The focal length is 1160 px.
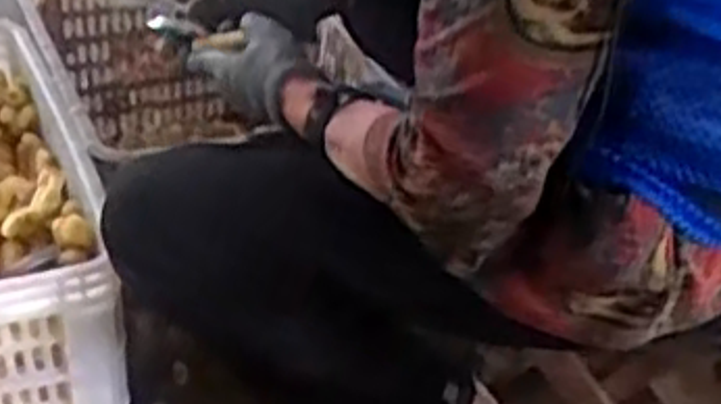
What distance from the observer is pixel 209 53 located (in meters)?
1.017

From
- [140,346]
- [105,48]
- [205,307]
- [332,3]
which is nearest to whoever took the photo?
[205,307]

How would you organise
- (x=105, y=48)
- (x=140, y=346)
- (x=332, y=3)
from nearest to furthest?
(x=332, y=3) → (x=140, y=346) → (x=105, y=48)

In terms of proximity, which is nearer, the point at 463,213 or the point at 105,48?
the point at 463,213

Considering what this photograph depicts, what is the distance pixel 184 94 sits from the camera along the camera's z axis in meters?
1.404

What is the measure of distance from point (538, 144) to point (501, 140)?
0.084 ft

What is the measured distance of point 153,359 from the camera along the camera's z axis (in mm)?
1220

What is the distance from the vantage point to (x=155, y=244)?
0.872m

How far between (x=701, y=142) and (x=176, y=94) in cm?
75.8

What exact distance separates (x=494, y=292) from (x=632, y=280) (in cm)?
9.9

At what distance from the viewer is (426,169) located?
0.828 meters

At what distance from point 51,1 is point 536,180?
73.1 cm

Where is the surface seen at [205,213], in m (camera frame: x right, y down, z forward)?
(-0.117, 0.009, 0.864)

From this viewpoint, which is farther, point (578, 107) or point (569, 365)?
point (569, 365)

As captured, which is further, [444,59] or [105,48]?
[105,48]

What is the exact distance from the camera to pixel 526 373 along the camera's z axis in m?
1.079

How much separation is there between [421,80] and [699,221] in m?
0.221

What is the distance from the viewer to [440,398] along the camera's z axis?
3.370 ft

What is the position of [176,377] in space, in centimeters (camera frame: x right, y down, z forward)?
(-19.8, 18.9, 122.7)

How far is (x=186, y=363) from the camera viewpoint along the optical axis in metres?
1.223

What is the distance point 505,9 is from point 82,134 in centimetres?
47.9

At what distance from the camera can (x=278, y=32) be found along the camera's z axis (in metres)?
0.974

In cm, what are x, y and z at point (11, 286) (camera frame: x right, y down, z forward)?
(-28.3, 6.8, 91.9)
